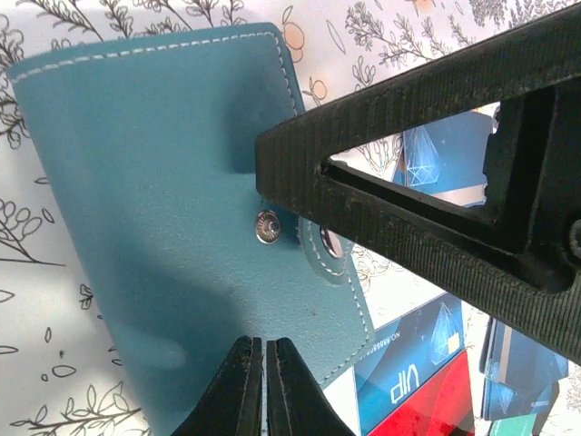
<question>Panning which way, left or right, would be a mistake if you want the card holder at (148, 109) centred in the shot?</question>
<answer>right</answer>
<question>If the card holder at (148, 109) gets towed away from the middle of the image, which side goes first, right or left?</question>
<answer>left</answer>
